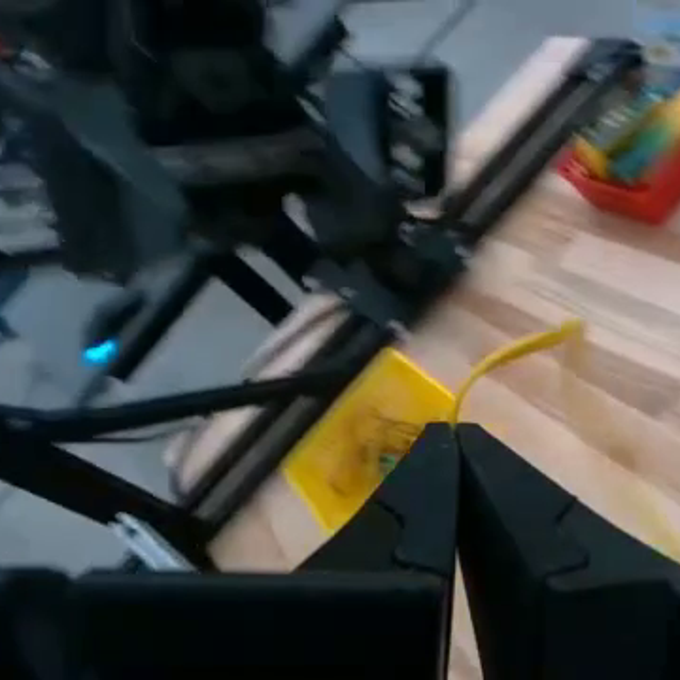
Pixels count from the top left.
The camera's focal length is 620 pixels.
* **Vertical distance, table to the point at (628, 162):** 0.069 m
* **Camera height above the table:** 0.442 m
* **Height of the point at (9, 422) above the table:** 0.236 m
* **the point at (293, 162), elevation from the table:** 0.342 m
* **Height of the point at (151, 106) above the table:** 0.386 m
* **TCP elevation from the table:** 0.353 m
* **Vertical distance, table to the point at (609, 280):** 0.000 m
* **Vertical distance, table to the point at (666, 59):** 0.087 m
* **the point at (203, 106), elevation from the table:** 0.375 m
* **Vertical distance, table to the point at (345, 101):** 0.353 m
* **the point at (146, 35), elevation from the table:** 0.401 m
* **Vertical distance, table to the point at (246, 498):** 0.000 m
